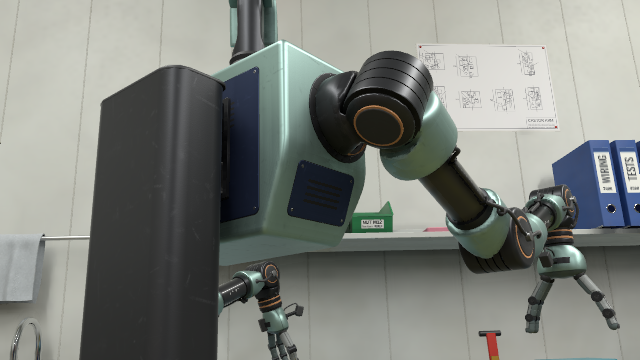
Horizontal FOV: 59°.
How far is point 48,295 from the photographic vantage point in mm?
2061

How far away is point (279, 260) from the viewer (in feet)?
7.090

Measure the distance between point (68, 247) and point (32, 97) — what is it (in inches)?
25.41

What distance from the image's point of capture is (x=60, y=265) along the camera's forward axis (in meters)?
2.094

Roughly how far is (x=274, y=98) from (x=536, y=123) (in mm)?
1979

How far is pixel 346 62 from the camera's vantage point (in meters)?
2.423

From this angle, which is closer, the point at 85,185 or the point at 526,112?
the point at 85,185

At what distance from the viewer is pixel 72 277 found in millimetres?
2086

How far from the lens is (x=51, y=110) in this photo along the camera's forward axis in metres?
2.262

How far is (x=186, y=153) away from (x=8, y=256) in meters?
1.681

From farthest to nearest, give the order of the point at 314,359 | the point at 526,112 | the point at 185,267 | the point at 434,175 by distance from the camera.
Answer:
the point at 526,112, the point at 314,359, the point at 434,175, the point at 185,267

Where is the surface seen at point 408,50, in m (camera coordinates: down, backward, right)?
(-0.568, -2.463, 0.388)

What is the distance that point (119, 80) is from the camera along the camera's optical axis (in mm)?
2320

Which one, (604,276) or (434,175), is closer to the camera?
(434,175)

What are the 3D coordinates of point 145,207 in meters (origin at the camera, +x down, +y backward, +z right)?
(0.031, -0.628, -0.195)

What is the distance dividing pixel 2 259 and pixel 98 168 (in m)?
1.545

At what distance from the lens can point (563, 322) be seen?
7.141 ft

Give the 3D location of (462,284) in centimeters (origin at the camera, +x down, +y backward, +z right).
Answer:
(40.7, -218.8, 55.5)

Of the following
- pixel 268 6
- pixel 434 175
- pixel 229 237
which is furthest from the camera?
pixel 268 6

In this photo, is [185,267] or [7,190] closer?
[185,267]

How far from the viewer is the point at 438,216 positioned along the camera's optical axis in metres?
2.259

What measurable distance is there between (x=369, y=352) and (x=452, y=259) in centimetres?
48.7

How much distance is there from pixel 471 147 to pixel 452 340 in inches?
31.09
